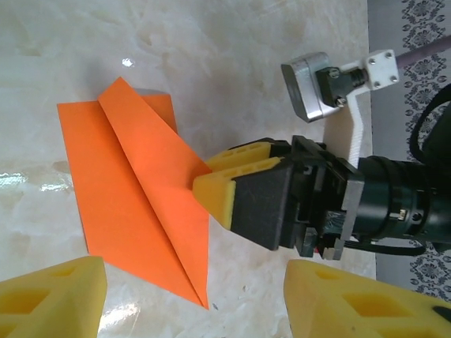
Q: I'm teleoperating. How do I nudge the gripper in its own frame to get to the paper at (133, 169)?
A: left by 4.2 centimeters; down by 2.6 centimeters; forward by 11.6 centimeters
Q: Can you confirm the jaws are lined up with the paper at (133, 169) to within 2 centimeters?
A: no
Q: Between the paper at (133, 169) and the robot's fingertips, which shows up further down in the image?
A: the robot's fingertips
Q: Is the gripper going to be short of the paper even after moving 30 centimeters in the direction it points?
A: no
